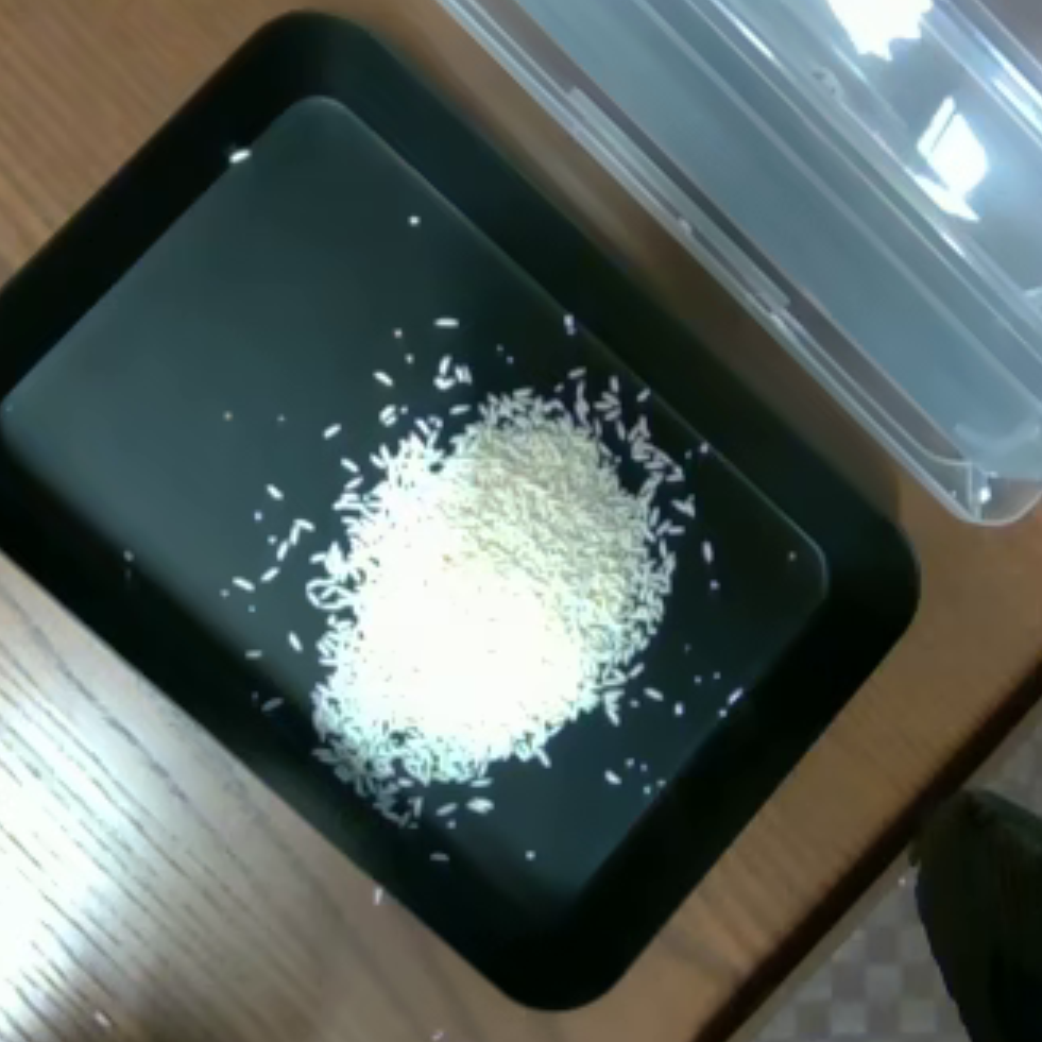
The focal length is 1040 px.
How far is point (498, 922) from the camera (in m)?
0.344
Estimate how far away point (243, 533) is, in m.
0.341
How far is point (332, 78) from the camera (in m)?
0.348
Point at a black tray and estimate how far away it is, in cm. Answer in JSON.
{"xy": [81, 447], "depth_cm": 33.7}
